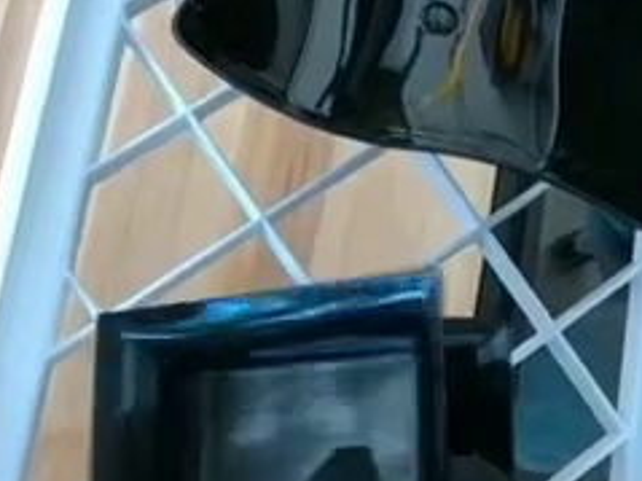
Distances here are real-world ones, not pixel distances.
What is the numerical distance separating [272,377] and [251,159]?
0.613 feet

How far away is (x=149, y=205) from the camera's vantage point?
310 mm

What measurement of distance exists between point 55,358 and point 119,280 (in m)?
0.15

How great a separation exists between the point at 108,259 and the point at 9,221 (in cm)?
15.1

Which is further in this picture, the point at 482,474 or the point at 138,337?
the point at 138,337

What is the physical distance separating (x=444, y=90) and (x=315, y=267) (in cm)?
16.6

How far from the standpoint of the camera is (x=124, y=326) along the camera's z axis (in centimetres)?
14.0

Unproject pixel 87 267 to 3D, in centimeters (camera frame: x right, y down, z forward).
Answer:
(-8.0, 1.0, 30.1)

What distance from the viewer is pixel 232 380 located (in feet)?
0.47

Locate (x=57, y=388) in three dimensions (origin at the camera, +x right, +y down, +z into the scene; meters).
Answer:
(-0.088, 0.050, 0.289)

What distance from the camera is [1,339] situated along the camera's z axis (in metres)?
0.15

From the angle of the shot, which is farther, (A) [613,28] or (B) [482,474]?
(A) [613,28]

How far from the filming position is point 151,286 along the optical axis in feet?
0.93

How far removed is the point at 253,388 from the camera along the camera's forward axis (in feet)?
0.47

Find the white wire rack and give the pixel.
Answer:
[57, 251]

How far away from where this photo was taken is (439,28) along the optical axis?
15.8cm

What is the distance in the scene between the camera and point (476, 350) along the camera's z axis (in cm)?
14.3

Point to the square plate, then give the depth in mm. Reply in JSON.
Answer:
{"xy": [256, 479], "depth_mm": 139}

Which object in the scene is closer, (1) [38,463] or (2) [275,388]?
(2) [275,388]
